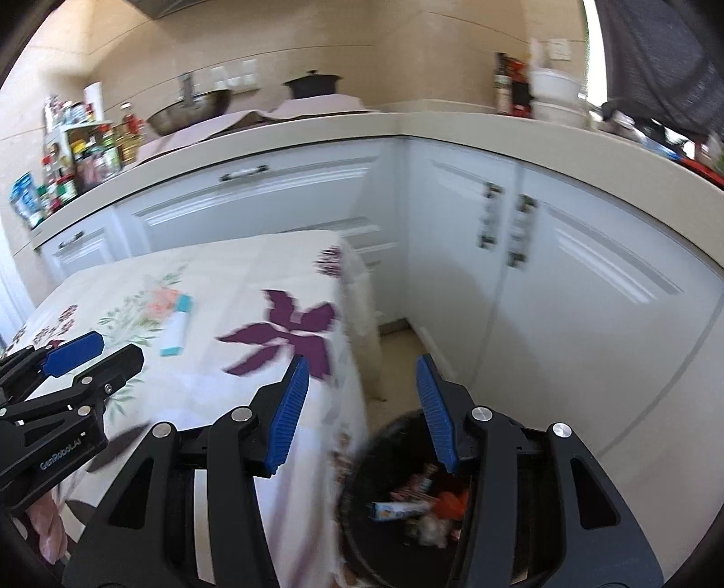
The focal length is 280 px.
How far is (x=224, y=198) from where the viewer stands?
598mm

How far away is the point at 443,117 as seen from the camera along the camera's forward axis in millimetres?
441

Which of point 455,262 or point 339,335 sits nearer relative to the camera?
point 339,335

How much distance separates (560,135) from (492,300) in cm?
33.5

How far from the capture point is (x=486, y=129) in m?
0.348

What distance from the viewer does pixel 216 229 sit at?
63.2cm

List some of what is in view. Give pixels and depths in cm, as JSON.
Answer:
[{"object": "black bin", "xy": [357, 488], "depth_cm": 27.4}]

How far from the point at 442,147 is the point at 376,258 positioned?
399 mm

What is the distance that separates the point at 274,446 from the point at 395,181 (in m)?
0.739

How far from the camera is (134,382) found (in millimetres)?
185

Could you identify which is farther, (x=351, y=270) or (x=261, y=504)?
(x=351, y=270)

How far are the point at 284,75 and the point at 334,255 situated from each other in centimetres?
103.0

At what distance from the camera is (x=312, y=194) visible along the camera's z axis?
667mm

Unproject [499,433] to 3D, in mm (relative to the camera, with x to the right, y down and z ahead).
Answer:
(38, 40, 65)

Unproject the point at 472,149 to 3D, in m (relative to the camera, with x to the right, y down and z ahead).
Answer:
(0.195, -0.254, 0.427)

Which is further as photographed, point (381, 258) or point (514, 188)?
point (381, 258)

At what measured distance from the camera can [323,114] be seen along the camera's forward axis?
0.583 metres

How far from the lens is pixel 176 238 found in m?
0.604
